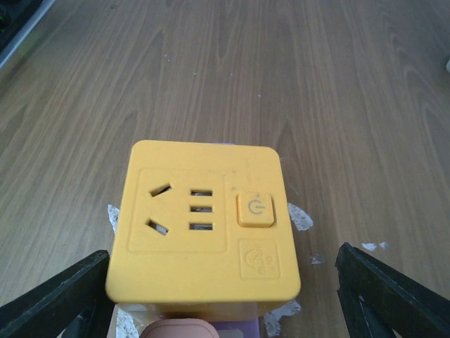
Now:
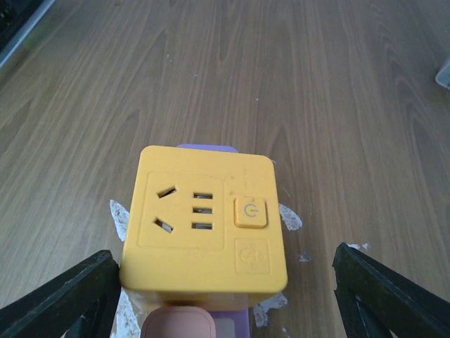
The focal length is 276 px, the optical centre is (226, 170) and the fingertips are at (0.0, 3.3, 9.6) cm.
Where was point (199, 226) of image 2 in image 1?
[197, 227]
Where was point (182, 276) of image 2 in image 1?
[179, 284]
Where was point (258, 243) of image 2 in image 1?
[265, 243]
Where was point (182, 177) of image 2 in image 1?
[178, 173]
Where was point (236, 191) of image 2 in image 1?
[238, 186]
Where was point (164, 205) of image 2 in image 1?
[158, 205]
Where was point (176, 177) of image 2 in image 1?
[171, 173]
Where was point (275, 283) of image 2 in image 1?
[286, 289]
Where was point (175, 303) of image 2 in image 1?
[175, 314]
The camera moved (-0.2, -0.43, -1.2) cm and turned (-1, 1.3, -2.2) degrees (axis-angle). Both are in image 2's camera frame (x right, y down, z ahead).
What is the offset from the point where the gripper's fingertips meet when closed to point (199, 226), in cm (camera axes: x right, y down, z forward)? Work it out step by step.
Match in image 1: (197, 227)
Lens distortion: small
With the camera's turn undone = (197, 227) rotated by (1, -1.3, 2.2) degrees = (189, 221)
Disparity in x = 189 - 199 = -10 px
Pixels from centre = 189 - 226 = -37 px
Depth = (focal length * move right - pixels from centre * move ahead) / disparity = (276 * (-0.2) - (-37) * (-1.2)) / (-10) = (-55.2 - 44.4) / (-10) = -99.6 / (-10) = 10.0 cm
Right of the camera = (x - centre x) * depth / focal length = (199 - 226) * 10.0 / 276 = -1.0 cm
Down from the camera = (y - centre y) * depth / focal length = (226 - 170) * 10.0 / 276 = 2.0 cm
From the fingertips = (right, down, depth) - fingertips = (-1.0, 2.0, 10.0) - (0.0, 3.3, 9.6) = (-1.0, -1.3, 0.4) cm
Between the fingers? maybe
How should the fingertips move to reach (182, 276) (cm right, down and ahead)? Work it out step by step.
Match in image 1: (179, 284)
Lens distortion: small
With the camera's turn undone = (179, 284) rotated by (1, -1.3, 2.2) degrees = (169, 277)
Disparity in x = 169 - 182 = -13 px
Pixels from centre = 169 - 226 = -57 px
Depth = (focal length * move right - pixels from centre * move ahead) / disparity = (276 * (-0.2) - (-57) * (-1.2)) / (-13) = (-55.2 - 68.4) / (-13) = -123.6 / (-13) = 9.5 cm
Right of the camera = (x - centre x) * depth / focal length = (182 - 226) * 9.5 / 276 = -1.5 cm
Down from the camera = (y - centre y) * depth / focal length = (276 - 170) * 9.5 / 276 = 3.6 cm
From the fingertips = (right, down, depth) - fingertips = (-1.5, 3.6, 9.5) - (0.0, 3.3, 9.6) = (-1.5, 0.3, -0.1) cm
Between the fingers? yes
